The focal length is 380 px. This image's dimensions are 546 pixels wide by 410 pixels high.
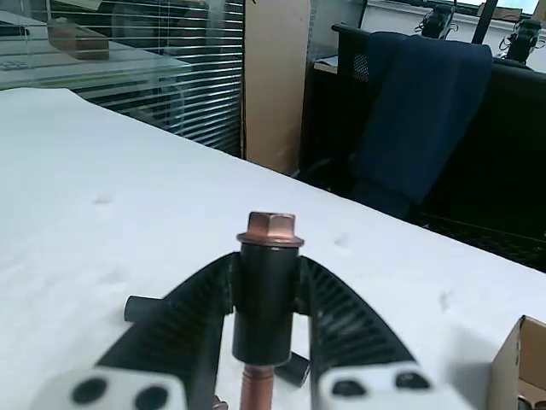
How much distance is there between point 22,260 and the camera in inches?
11.65

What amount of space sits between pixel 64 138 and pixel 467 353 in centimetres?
51.0

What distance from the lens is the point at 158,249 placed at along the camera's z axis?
1.085ft

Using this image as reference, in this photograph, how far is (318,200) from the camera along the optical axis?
0.464 meters

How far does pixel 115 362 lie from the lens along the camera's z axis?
0.261 ft

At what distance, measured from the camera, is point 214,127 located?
3.829 feet

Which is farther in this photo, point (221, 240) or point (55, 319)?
point (221, 240)

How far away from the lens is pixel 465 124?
49.0 cm

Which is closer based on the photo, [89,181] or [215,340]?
[215,340]

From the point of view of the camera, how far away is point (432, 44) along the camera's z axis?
0.483m

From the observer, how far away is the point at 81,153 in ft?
1.557

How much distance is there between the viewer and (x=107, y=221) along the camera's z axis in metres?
0.357

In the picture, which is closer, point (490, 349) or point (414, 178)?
point (490, 349)

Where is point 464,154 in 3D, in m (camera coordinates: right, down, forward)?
(0.262, -0.073, 0.553)

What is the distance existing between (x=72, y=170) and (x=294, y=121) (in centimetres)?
103.3

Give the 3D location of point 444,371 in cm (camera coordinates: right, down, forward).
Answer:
(11.1, 11.3, 26.3)

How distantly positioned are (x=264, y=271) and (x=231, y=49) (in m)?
1.116

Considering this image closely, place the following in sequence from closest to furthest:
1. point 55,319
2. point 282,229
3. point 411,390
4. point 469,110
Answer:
point 411,390, point 282,229, point 55,319, point 469,110

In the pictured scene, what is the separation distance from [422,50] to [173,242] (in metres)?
0.383

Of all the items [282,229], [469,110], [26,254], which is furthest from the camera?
[469,110]

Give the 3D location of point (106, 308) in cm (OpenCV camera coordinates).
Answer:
(-12.1, 7.2, 26.7)

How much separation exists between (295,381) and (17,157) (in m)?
0.402

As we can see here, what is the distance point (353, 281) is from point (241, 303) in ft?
0.745
